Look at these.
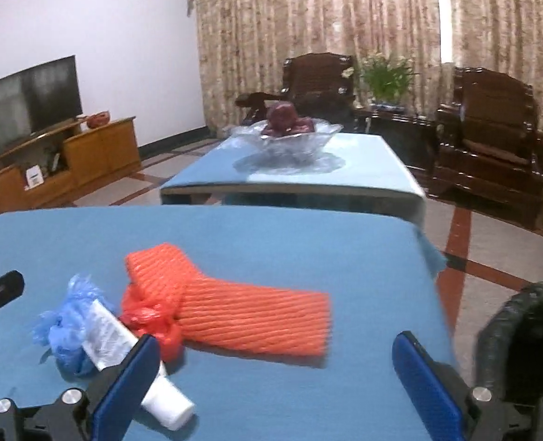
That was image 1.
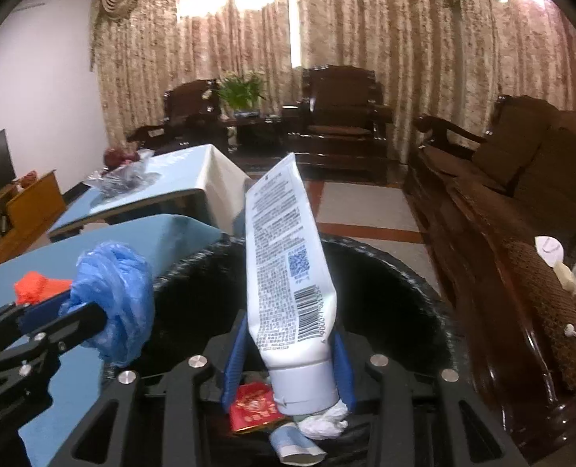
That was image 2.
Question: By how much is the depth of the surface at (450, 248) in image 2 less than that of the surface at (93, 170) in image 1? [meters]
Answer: 1.60 m

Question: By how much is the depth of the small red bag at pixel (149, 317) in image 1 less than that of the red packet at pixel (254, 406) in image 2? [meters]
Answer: 0.08 m

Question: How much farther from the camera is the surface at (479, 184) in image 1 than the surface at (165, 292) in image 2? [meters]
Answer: 1.23 m

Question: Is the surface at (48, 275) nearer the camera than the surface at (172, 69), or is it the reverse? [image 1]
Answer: the surface at (48, 275)

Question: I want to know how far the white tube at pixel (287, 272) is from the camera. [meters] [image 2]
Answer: 0.11 m

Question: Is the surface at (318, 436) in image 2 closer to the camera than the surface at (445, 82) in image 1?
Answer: yes

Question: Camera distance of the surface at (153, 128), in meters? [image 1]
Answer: 3.28 m

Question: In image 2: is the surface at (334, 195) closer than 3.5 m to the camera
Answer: yes

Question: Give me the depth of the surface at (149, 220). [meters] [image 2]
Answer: 0.44 m

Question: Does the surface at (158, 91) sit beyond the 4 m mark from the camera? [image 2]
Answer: no

